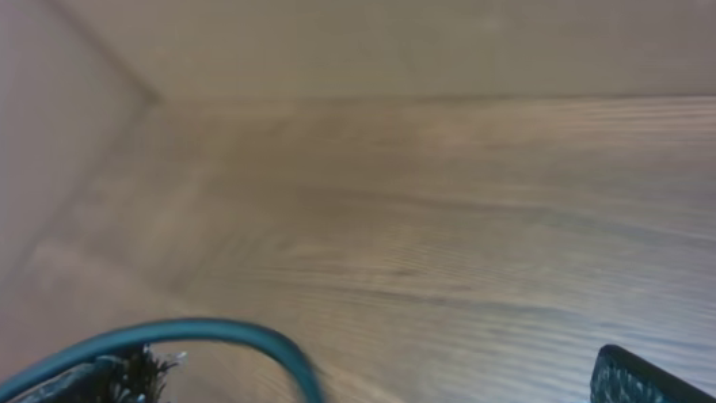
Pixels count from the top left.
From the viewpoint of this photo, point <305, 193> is 631 mm away.
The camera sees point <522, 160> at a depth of 486 mm.
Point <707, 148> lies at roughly 393 mm from the camera.
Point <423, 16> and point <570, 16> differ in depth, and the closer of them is point <570, 16>.
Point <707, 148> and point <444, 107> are 302 mm apart.
